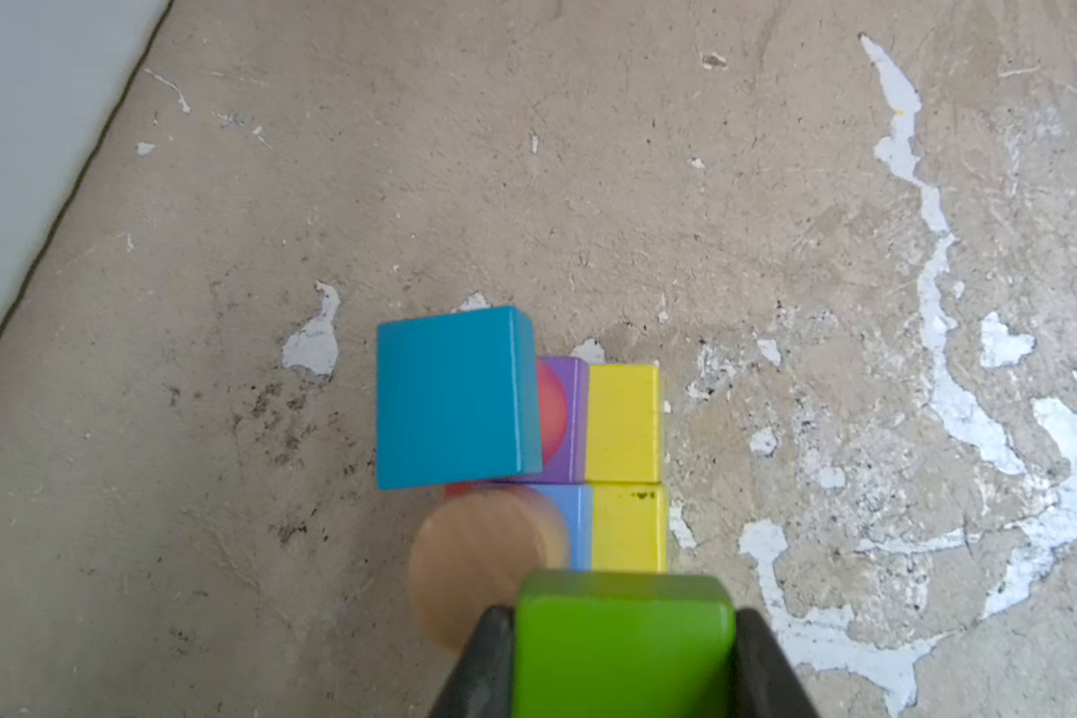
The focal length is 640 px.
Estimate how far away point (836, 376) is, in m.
0.201
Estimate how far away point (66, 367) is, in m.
0.236
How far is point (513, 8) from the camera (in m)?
0.250
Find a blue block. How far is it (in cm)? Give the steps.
Pixel: (454, 364)
Edge pixels: (377, 403), (536, 391)
Size in pixels = √((536 − 377)² + (403 − 391)²) = 159 px
Actual size ≈ 3.0 cm
Distance from the camera = focal length × actual size / size in pixels = 640 × 3.0 / 159 = 12.1 cm
